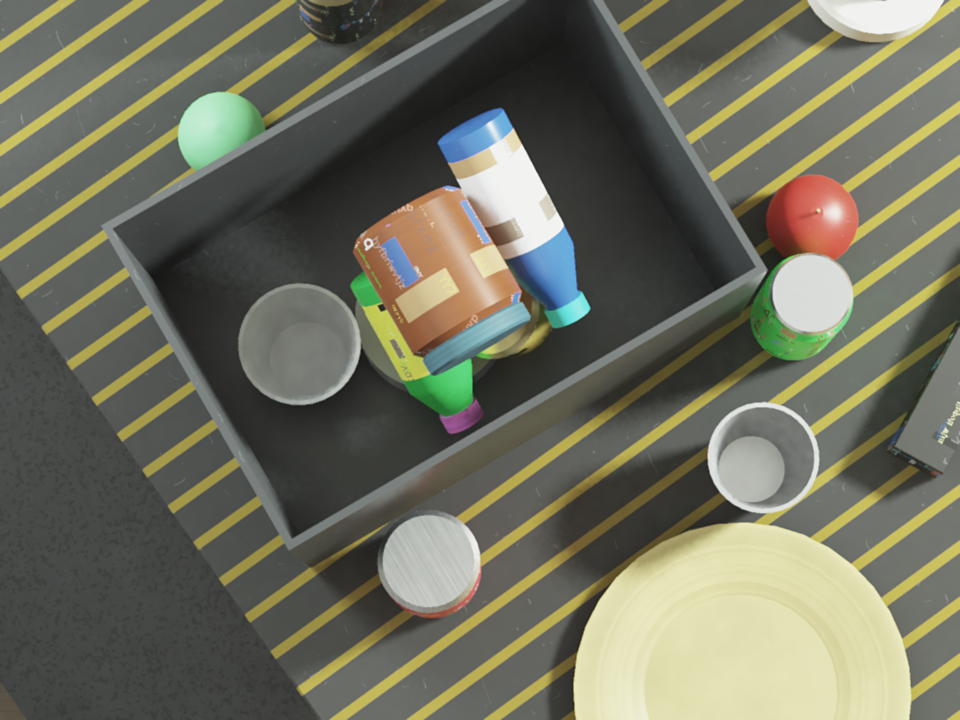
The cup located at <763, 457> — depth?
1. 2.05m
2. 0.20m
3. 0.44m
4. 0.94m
1.
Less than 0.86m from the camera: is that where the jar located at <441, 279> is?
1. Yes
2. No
2.
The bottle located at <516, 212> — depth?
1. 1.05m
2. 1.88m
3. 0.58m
2.
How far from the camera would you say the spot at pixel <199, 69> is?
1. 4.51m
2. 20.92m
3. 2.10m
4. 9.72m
3.
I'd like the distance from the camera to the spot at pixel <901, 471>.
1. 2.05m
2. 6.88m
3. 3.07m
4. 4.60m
1.
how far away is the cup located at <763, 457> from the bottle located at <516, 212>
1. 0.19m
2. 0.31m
2.
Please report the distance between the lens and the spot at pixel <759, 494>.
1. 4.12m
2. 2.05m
2.
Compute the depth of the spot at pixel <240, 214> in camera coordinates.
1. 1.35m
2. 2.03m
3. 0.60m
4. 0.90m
2.
